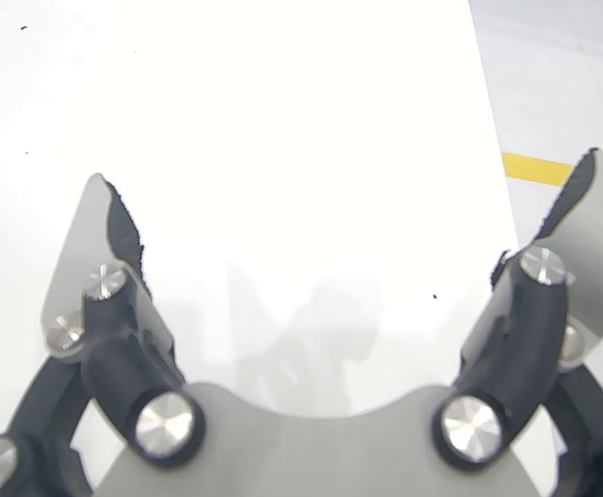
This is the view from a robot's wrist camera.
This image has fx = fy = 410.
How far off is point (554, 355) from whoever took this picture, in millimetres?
Approximately 73 millimetres.
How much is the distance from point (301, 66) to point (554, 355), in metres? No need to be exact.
That's roughly 0.26 metres.
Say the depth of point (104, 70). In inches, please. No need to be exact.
Roughly 10 inches from the viewpoint.
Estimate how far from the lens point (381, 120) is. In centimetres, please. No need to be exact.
Somewhere near 27 centimetres.
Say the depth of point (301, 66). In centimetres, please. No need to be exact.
Looks like 28 centimetres.
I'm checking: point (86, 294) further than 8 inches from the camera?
no
